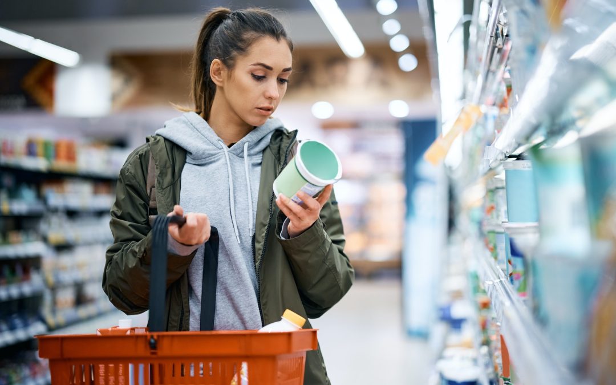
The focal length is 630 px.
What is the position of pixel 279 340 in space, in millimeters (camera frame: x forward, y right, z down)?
(1140, -52, 269)

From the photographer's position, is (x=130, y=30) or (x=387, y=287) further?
(x=387, y=287)

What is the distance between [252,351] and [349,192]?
1271 cm

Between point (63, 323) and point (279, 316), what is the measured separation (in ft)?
14.7

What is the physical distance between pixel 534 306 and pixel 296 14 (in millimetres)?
8664

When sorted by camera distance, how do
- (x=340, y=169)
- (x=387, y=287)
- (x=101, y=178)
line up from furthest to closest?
(x=387, y=287) > (x=101, y=178) > (x=340, y=169)

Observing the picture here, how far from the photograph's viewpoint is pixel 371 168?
13852 millimetres

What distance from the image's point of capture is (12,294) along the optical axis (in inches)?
180

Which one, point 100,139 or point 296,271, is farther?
point 100,139

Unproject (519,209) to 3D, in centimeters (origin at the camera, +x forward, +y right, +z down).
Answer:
(134, 45, 4)

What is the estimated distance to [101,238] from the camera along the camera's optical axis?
640 cm

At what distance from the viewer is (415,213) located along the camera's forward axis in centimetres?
789

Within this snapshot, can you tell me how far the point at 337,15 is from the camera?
6.12 m

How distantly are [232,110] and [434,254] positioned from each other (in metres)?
6.19

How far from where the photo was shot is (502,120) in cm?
159

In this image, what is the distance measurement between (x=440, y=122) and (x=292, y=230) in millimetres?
5665

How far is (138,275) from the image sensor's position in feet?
4.85

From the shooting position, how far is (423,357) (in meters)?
5.98

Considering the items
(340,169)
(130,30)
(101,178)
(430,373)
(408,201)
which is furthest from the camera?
(130,30)

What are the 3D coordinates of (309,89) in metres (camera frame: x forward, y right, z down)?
(9.28, 0.03, -1.53)

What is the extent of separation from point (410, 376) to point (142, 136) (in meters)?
7.72

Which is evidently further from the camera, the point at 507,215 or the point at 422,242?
the point at 422,242

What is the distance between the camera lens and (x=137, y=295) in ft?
5.08
